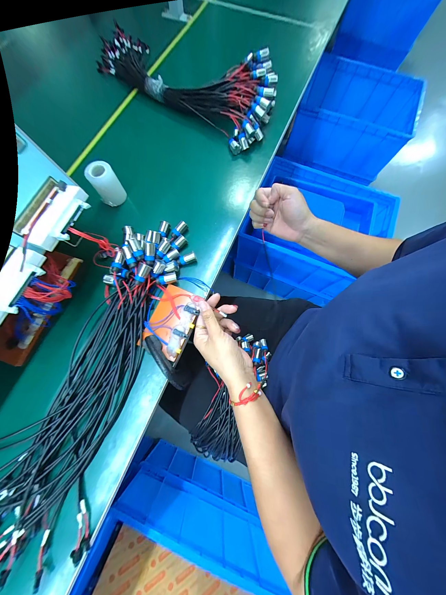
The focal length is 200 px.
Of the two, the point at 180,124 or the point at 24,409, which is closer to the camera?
the point at 24,409

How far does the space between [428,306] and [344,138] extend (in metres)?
1.222

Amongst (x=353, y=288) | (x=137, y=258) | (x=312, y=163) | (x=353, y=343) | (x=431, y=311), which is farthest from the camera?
(x=312, y=163)

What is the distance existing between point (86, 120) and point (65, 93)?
66mm

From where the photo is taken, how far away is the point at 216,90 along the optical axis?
0.432m

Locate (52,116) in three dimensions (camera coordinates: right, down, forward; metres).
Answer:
(-0.528, -0.561, 0.622)

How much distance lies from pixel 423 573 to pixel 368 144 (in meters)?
1.320

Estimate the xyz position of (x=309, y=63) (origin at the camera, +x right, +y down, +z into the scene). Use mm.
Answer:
(262, -712, 611)

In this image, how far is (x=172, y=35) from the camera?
2.174 ft

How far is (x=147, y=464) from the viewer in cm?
72.8

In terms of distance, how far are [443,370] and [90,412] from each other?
42.4 centimetres

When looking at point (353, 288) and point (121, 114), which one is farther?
point (121, 114)

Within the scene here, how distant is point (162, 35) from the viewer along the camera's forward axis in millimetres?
687

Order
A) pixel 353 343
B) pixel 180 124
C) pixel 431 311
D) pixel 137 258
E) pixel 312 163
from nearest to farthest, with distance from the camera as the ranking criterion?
pixel 431 311, pixel 353 343, pixel 137 258, pixel 180 124, pixel 312 163

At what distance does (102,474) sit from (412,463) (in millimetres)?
374

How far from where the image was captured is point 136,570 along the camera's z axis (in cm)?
57.1

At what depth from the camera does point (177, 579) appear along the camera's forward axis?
58.2 centimetres

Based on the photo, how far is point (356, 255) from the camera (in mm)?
379

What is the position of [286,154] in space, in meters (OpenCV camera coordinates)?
(0.322, -0.724, 1.017)

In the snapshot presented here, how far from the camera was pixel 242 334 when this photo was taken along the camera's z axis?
50.2 centimetres

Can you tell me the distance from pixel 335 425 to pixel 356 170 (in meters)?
1.319

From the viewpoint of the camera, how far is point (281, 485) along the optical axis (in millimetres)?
251
